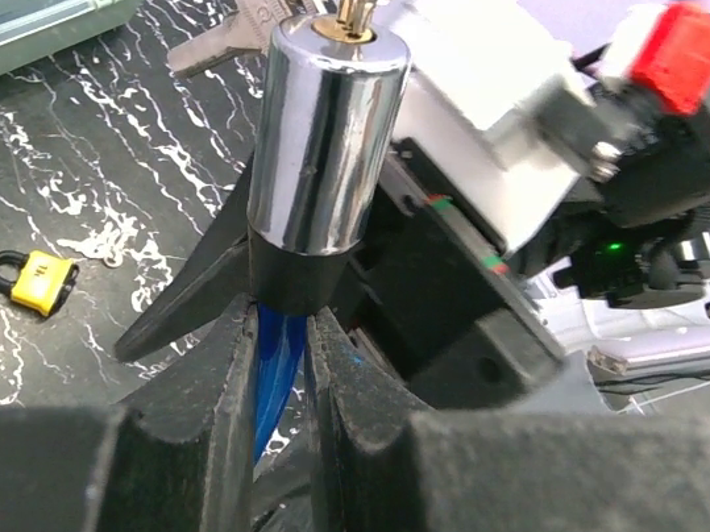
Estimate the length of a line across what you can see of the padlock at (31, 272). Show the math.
Actual span ≈ 4.7 cm
Edge pixels: (17, 303), (41, 252)
Span in the image = √((41 - 17)² + (303 - 252)²) = 56 px
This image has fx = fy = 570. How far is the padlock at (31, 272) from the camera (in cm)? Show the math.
Depth = focal length × actual span / span in the image = 570 × 4.7 / 56 = 47.8 cm
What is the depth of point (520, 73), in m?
0.133
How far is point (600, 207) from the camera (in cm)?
20.3
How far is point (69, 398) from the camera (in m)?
0.486
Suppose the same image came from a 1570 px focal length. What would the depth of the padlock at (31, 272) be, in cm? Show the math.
Depth = focal length × actual span / span in the image = 1570 × 4.7 / 56 = 131.8 cm
